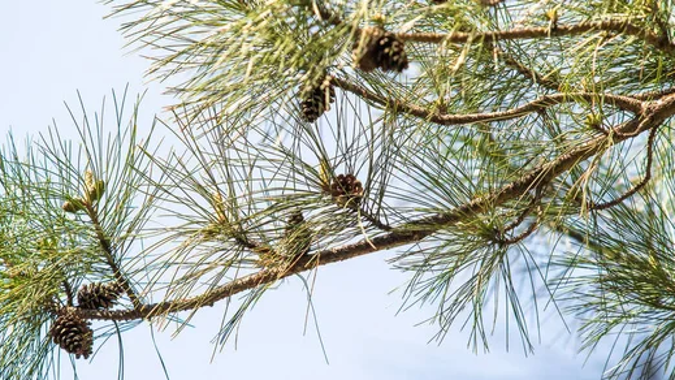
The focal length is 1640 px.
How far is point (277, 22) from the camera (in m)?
1.421
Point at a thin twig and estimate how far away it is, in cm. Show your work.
Pixel: (542, 33)
Edges: (397, 35), (667, 40)
Size in the image = √((667 - 397)² + (40 - 35)²) = 270 px
Physical size ≈ 25.1 cm
Distance = focal length · physical size / size in the image = 1640 · 25.1 / 270 = 152.5 cm
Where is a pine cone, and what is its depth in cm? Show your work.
Pixel: (380, 51)
Edges: (355, 44), (407, 60)
Size in the image = √((407 - 355)² + (60 - 44)²) = 54 px
Physical size ≈ 4.6 cm
Distance = focal length · physical size / size in the image = 1640 · 4.6 / 54 = 139.7 cm
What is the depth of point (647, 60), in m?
1.785
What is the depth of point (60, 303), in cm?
170.0
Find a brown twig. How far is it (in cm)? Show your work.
Pixel: (488, 116)
Edges: (332, 82), (641, 106)
Size in the image = √((641 - 332)² + (106 - 82)²) = 310 px
Physical size ≈ 31.3 cm
Distance = focal length · physical size / size in the image = 1640 · 31.3 / 310 = 165.6 cm
